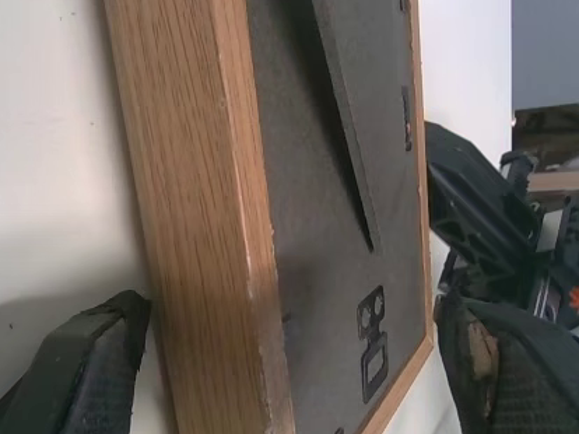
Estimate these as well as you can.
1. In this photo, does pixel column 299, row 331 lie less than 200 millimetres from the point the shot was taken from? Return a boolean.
true
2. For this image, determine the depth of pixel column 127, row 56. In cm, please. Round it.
9 centimetres, roughly.
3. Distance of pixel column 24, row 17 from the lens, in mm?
Roughly 85 millimetres.
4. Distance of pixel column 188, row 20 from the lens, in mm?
85 millimetres or so.
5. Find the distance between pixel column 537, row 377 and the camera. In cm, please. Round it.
I'd estimate 7 centimetres.
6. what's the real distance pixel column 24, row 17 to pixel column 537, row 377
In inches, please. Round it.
My estimate is 4 inches.
